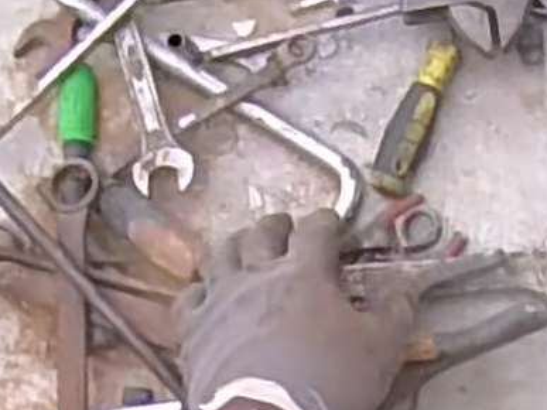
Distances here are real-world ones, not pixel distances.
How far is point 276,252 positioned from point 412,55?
18.9 centimetres

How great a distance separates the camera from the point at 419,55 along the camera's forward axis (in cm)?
70.3

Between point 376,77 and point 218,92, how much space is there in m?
0.10

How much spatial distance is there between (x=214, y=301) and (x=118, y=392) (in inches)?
5.62

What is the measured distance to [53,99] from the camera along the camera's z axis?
2.426ft

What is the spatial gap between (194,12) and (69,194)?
0.15m

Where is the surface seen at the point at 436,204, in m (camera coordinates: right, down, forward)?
(0.098, 0.000, 0.668)

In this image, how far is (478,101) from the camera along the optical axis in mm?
685

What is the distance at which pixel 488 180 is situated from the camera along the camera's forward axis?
2.195ft

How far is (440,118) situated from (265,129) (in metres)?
0.11

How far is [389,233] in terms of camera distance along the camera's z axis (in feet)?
2.14

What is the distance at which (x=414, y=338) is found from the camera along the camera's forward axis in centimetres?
60.7

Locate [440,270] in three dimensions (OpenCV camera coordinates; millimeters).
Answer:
(94, 37, 625)

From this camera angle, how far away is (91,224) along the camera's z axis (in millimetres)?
702

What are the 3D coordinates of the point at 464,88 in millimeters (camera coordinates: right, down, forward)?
(119, -73, 689)

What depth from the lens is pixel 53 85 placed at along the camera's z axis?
73.2 cm

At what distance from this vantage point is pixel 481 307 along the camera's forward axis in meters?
0.64
